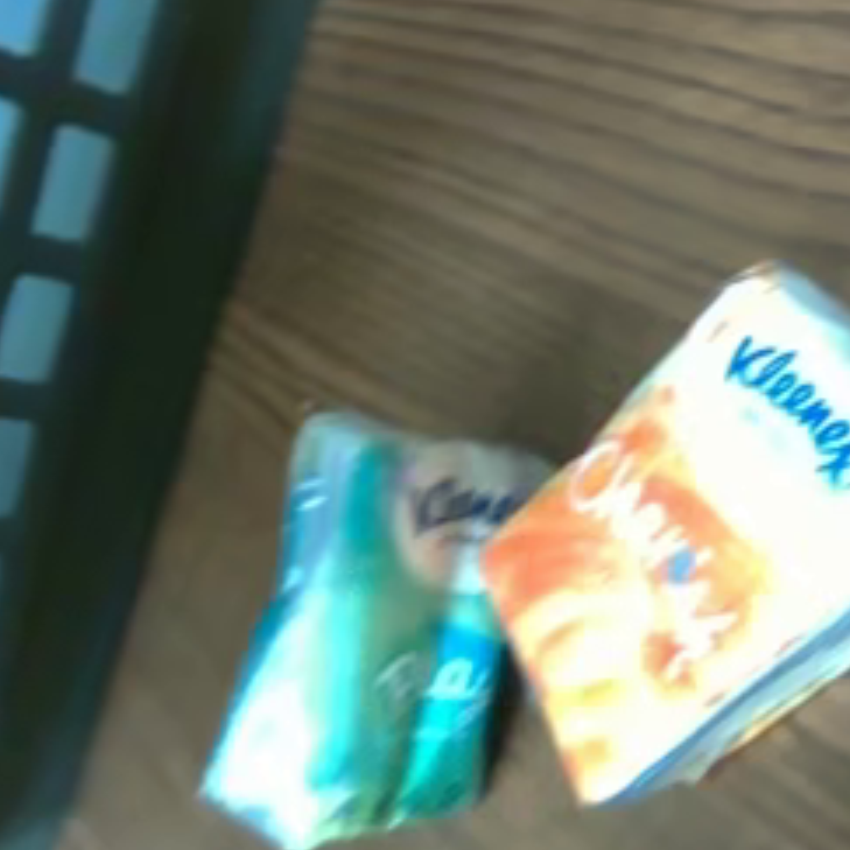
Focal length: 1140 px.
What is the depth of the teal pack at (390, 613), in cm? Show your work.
Physical size: about 7.2 cm
Edge pixels: (329, 841), (437, 442)
Size in the image = sqrt((437 - 329)^2 + (841 - 442)^2) = 413 px
Depth = focal length * physical size / size in the image = 1140 * 7.2 / 413 = 19.9 cm
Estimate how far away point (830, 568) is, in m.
0.156
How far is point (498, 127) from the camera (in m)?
0.250
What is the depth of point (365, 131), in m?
0.282
